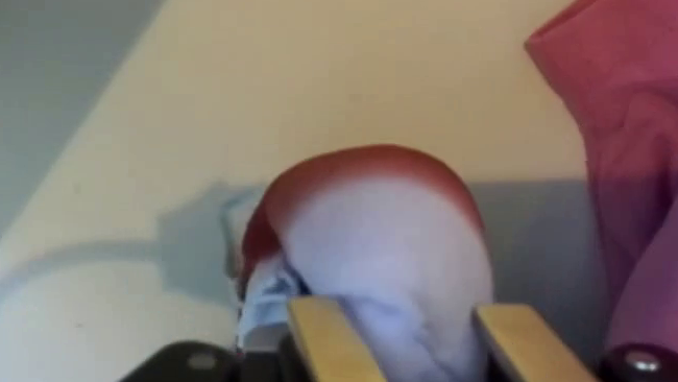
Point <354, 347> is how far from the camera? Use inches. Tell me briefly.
The distance between the lens and point <354, 347> is 4.5 in.
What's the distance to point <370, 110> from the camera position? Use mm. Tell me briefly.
The estimated depth of point <370, 110> from the camera is 235 mm.
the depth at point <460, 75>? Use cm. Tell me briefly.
The range from the camera to point <460, 75> is 22.7 cm.
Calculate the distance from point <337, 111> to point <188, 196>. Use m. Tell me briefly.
Straight-line distance, point <337, 111> to point <188, 196>: 0.060 m.
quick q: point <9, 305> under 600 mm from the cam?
Yep.
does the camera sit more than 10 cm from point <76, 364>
Yep.
